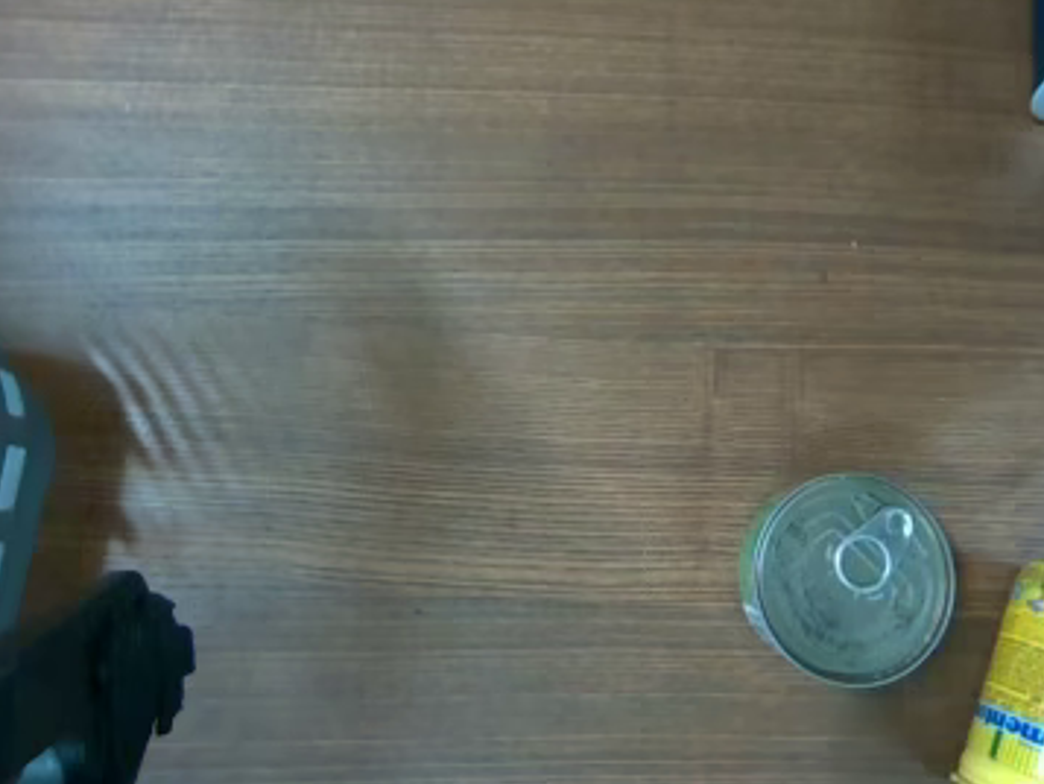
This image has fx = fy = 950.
The real width of the can @ x=846, y=563 is roughly 0.079 metres.
